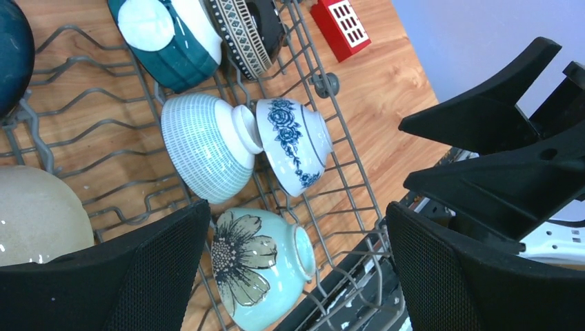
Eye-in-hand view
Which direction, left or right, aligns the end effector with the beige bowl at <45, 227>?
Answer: left
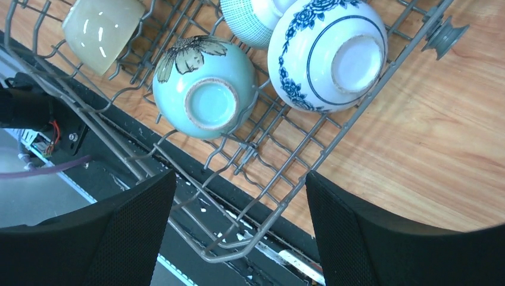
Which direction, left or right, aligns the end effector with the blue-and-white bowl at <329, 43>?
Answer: right
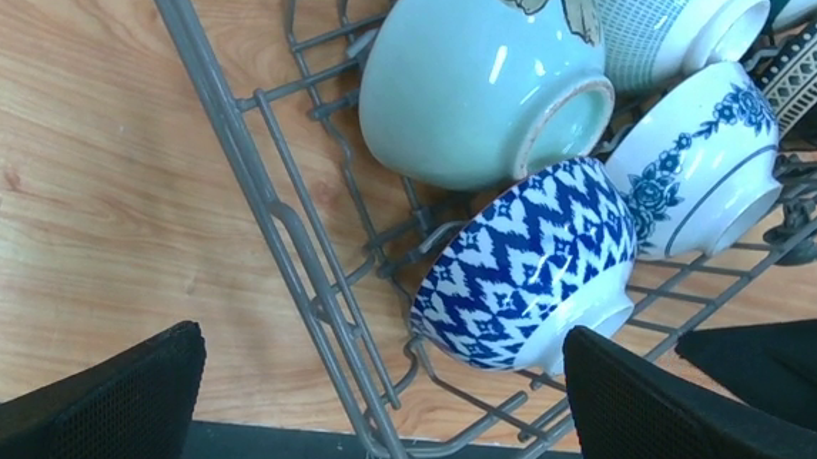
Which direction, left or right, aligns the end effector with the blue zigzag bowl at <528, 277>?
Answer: right
